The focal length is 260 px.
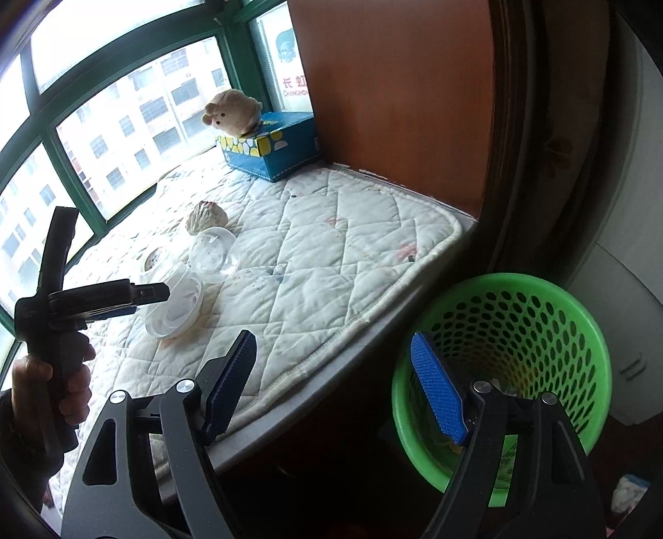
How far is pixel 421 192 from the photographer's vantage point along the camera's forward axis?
1.081 feet

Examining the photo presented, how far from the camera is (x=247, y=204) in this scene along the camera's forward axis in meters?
0.403

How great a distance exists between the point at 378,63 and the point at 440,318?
1.053 ft

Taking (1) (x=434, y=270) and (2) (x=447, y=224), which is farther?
(2) (x=447, y=224)

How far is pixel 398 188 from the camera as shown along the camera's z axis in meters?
0.346

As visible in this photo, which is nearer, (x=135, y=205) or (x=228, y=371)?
(x=228, y=371)

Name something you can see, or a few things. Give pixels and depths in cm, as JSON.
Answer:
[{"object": "tub", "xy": [178, 307], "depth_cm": 27.0}, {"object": "brown wooden panel", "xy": [394, 91], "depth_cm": 24.8}, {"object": "green basket", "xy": [538, 307], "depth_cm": 26.0}]

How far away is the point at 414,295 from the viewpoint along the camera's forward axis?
0.235 metres

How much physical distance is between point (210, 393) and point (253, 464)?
0.184 meters

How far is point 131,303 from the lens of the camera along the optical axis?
0.555 feet

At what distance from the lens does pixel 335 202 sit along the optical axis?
0.348 meters

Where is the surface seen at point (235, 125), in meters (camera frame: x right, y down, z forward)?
(-0.169, -0.248, 0.372)

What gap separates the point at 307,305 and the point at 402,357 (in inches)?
4.39

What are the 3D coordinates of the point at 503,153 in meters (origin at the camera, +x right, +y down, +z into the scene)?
(0.181, -0.122, 0.208)

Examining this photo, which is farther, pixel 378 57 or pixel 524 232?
pixel 524 232

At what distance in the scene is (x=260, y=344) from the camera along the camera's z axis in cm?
22.1

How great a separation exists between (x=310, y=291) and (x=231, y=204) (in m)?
0.266

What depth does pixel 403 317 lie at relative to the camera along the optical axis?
0.234 metres
